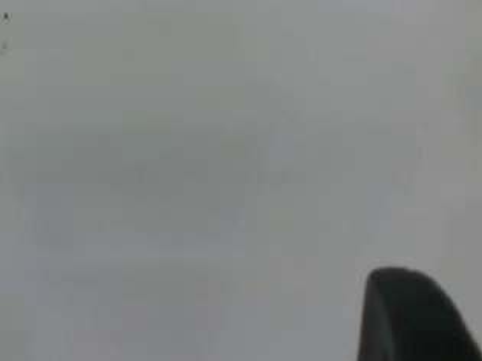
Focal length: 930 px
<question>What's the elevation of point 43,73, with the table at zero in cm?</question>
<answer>0.0 centimetres.</answer>
